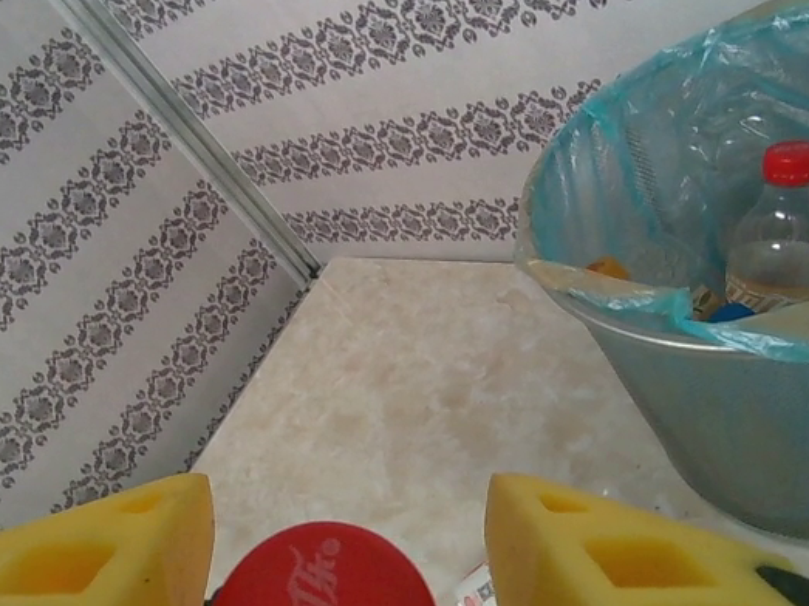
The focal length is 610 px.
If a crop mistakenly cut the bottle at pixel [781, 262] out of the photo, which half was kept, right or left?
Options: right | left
left

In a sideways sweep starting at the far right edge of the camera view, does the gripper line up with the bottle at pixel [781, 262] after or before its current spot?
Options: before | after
before

